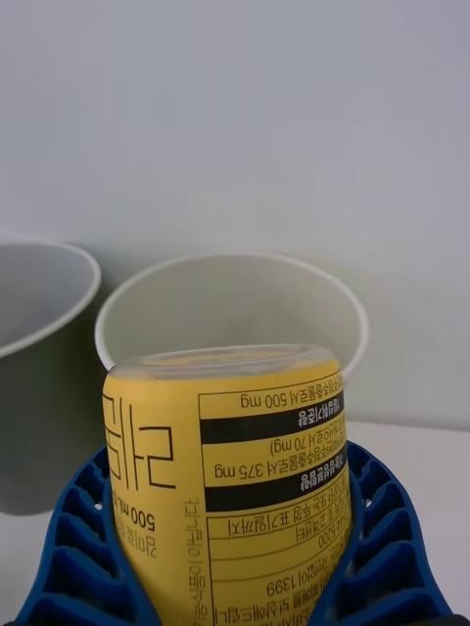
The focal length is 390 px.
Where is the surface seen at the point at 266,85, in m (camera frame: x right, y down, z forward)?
(0.026, -0.181, 0.301)

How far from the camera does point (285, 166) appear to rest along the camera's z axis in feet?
1.07

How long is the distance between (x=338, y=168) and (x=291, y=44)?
0.10 meters

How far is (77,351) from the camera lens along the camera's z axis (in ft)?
1.06

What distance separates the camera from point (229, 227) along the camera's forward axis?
1.177 feet

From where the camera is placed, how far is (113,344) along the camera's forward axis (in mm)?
298

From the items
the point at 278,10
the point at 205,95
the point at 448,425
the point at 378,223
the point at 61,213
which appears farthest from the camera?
the point at 448,425

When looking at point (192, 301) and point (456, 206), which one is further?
point (192, 301)

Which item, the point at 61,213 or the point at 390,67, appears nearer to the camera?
the point at 390,67

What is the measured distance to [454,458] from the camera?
0.46 metres

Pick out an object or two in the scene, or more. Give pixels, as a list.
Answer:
- yellow bottle (235,478)

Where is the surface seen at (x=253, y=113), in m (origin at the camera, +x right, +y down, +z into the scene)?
(0.016, -0.164, 0.312)

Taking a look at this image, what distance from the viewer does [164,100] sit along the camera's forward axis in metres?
0.32

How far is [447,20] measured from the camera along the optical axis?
26.4 centimetres

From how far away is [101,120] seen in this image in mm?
330

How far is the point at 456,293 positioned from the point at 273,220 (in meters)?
0.19

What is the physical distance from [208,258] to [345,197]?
0.14 metres

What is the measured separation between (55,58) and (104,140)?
0.226 ft
